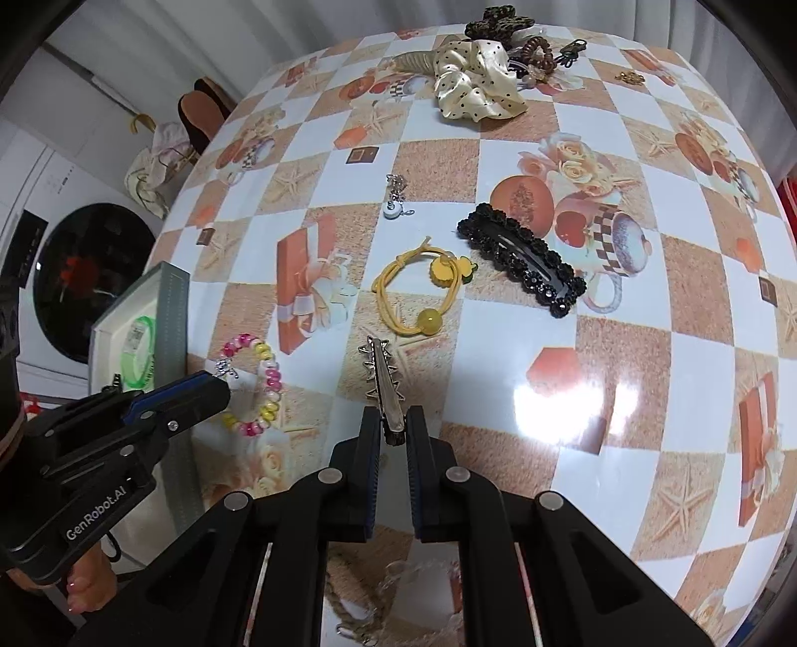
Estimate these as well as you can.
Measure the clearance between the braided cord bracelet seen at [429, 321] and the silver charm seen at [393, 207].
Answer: 2.4cm.
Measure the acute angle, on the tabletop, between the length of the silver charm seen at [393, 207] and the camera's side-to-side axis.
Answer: 88°.
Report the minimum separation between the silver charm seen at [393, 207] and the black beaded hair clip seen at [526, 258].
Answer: 3.7cm.
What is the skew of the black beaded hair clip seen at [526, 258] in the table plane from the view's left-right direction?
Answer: 48°.
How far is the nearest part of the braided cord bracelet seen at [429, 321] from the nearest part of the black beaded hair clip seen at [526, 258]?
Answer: 1.4cm.
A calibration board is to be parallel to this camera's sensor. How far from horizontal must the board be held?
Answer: 23°.
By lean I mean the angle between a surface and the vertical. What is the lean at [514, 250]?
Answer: 89°.
